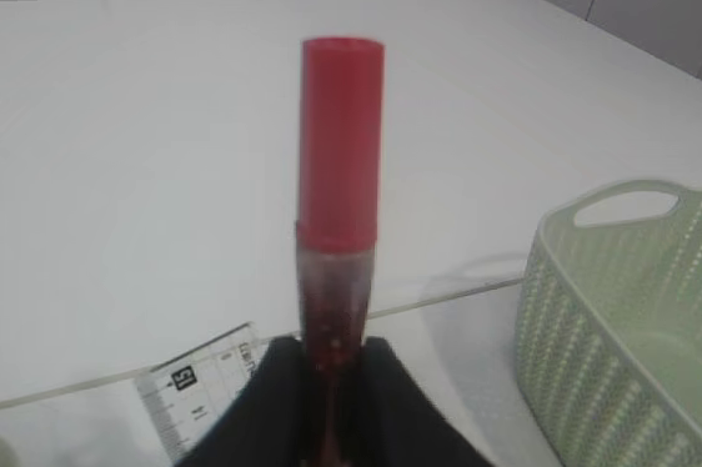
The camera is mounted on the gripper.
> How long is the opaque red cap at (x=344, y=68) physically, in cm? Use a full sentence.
Taking its longest dimension, the opaque red cap at (x=344, y=68) measures about 3.3 cm.
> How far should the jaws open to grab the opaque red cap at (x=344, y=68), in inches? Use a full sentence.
The physical width of the opaque red cap at (x=344, y=68) comes out to 0.5 in.
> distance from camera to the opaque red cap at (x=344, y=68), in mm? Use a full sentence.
The opaque red cap at (x=344, y=68) appears at a camera distance of 89 mm.
